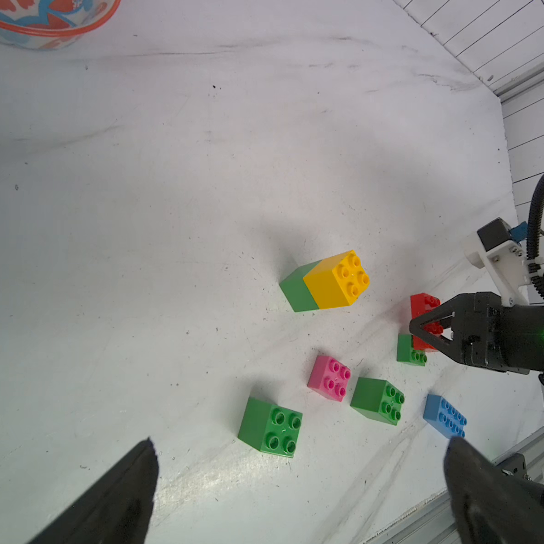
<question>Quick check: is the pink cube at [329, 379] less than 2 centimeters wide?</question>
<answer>no</answer>
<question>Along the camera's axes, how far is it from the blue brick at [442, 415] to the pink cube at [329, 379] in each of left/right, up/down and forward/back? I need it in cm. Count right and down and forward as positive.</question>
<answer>[-15.6, -7.3, -9.7]</answer>
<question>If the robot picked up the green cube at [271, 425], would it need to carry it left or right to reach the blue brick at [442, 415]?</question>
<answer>right</answer>
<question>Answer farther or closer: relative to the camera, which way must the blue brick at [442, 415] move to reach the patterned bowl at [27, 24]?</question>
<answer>closer</answer>
